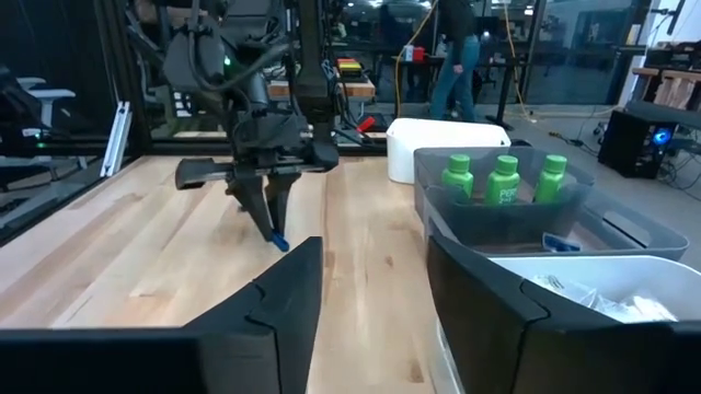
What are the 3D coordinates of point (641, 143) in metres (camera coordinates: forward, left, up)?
(2.873, -2.379, 0.415)

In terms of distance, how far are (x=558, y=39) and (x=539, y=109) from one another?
0.821 meters

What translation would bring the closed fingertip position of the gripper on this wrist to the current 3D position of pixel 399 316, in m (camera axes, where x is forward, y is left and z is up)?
(0.213, -0.035, -0.092)

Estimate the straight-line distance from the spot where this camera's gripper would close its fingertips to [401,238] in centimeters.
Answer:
34.5

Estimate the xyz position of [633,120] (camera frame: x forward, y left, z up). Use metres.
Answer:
(2.936, -2.367, 0.615)

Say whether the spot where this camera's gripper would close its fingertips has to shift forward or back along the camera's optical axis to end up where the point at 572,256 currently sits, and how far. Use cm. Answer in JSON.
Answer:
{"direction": "forward", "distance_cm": 15.8}

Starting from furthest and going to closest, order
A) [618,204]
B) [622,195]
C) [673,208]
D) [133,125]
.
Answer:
[622,195], [673,208], [133,125], [618,204]

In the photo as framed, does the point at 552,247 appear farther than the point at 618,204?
Yes

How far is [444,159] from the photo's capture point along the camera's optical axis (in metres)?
0.517

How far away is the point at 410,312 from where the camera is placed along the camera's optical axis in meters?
0.329

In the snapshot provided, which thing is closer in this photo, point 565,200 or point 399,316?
point 399,316

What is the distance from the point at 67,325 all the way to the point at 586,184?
0.542 meters

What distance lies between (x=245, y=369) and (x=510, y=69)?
15.666 feet

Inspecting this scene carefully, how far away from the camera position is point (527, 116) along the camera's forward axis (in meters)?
4.565

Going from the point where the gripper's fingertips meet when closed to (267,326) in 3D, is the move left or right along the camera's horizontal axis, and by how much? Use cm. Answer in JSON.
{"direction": "left", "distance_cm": 2.4}

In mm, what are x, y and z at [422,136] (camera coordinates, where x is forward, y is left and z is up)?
(607, -124, 100)

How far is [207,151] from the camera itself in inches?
28.30

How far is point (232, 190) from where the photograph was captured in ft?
1.285

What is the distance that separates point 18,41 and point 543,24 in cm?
474.4

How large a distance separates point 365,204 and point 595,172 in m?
3.279

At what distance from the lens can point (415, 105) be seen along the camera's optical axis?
398.8cm

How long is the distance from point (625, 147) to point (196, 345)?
12.529 feet

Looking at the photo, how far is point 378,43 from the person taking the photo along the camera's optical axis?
3686mm

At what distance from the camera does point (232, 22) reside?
1.266 feet

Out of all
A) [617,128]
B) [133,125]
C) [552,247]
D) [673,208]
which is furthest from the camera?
[617,128]

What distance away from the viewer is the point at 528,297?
0.221ft

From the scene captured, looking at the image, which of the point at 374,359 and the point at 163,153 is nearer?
the point at 374,359
